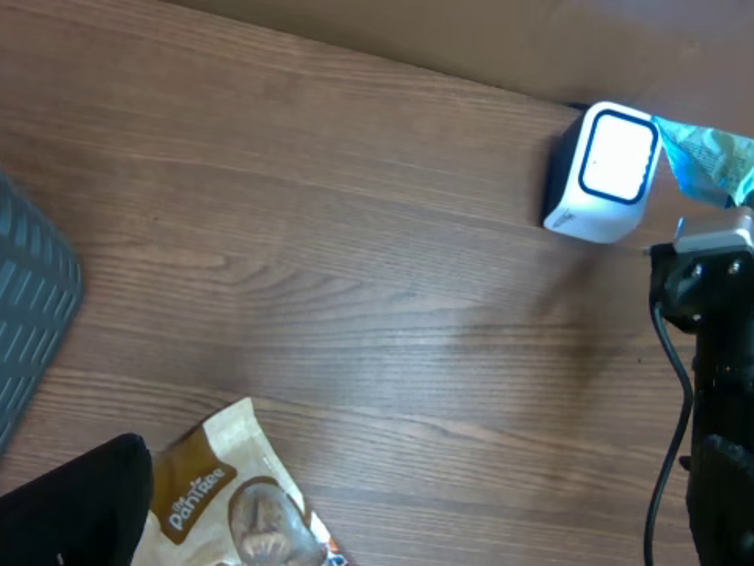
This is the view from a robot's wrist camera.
Your fingertips get to the tan bag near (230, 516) if you move the hand 15 cm to the left, 27 cm down and 21 cm forward.
